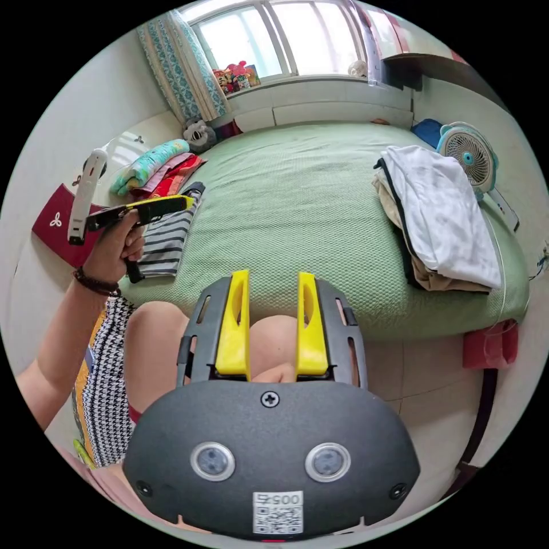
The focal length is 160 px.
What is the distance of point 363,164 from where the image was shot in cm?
41.5

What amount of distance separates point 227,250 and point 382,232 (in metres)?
0.353

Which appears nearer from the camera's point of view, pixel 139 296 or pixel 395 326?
pixel 395 326

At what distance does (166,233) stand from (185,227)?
7.6cm

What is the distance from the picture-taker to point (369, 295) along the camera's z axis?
24.3 cm

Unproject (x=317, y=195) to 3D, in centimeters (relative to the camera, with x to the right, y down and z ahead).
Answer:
(11.0, -22.0, 38.6)

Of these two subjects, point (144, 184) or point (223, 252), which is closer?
point (223, 252)

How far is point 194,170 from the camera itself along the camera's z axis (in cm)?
76.2

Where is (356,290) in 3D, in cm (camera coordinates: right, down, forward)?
(13.6, 2.0, 25.2)

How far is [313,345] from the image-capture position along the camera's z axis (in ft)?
0.224

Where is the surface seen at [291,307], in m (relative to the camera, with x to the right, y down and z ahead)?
(0.027, 0.052, 0.279)

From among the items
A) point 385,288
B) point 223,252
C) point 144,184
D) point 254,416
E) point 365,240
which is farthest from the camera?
point 144,184

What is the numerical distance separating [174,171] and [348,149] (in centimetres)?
87.8

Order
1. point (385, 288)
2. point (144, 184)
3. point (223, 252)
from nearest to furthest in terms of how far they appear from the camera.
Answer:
point (385, 288) < point (223, 252) < point (144, 184)

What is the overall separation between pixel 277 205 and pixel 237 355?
409 mm

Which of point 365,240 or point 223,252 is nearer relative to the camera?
point 365,240

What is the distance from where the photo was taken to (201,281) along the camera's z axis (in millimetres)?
349

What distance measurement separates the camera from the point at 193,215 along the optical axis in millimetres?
447

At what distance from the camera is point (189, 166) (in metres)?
0.724

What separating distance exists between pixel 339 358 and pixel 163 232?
57.0 centimetres

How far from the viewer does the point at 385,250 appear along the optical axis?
265 mm

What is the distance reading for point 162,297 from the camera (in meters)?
0.363

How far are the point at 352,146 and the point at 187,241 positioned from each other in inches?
28.76
